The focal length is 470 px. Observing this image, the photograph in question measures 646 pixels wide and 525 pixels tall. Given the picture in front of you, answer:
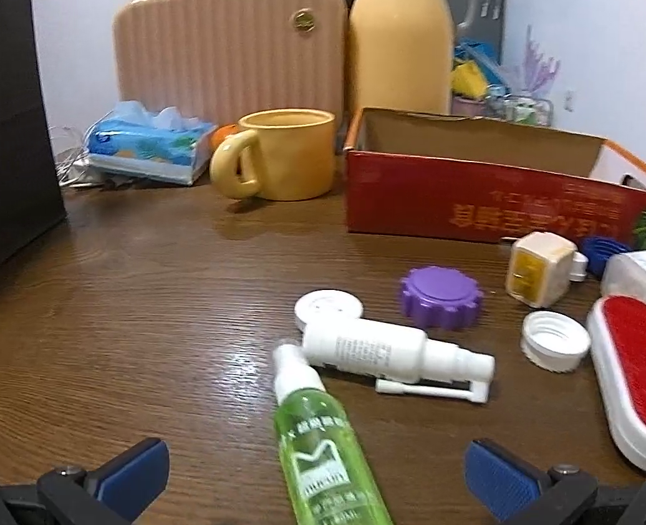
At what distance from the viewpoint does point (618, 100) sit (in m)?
1.33

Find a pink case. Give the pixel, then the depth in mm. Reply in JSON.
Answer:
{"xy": [230, 58], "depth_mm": 544}

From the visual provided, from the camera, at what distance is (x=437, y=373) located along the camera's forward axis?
0.22 metres

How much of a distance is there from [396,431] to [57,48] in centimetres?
326.9

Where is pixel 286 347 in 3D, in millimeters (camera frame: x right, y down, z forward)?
(-18, 41, 225)

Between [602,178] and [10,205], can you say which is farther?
[602,178]

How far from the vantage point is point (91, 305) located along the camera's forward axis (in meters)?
0.30

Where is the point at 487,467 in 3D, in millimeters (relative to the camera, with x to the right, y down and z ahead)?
(47, 56, 116)

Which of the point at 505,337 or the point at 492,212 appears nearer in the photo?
the point at 505,337

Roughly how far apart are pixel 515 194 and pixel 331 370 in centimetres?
21.7

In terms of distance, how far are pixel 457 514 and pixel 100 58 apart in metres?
3.11

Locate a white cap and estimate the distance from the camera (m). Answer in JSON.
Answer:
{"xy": [554, 339], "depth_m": 0.242}

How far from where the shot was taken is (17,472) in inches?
6.77

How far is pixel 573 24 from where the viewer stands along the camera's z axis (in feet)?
5.29

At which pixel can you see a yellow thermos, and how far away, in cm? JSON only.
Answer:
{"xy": [401, 37], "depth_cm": 52.5}

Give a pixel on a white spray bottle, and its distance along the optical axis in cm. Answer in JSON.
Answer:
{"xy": [383, 348], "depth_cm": 22.2}

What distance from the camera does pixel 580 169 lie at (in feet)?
1.77

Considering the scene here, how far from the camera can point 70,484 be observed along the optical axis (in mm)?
79

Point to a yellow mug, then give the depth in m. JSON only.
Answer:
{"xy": [286, 161], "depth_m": 0.436}

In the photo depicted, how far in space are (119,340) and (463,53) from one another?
2786 millimetres

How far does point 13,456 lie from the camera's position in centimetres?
18.1

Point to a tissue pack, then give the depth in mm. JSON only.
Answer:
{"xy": [149, 143], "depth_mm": 480}
